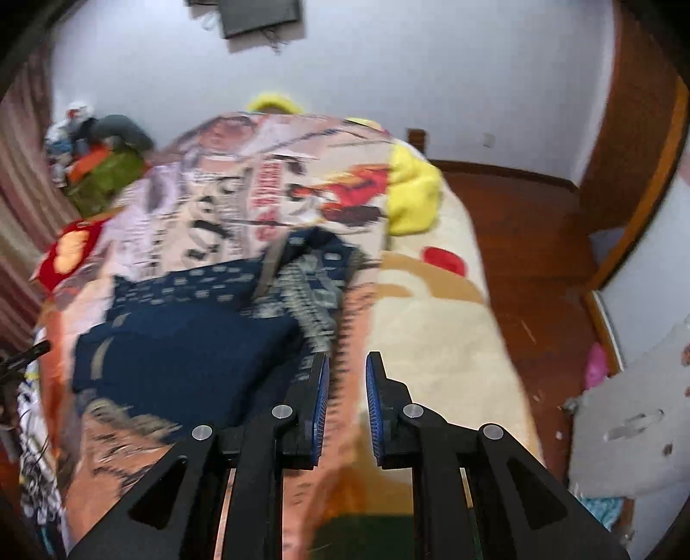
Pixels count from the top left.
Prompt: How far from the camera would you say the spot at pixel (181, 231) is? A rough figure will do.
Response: About 36cm.

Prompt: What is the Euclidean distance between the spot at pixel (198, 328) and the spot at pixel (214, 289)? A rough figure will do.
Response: About 8cm.

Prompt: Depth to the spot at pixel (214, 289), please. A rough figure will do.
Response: About 27cm.

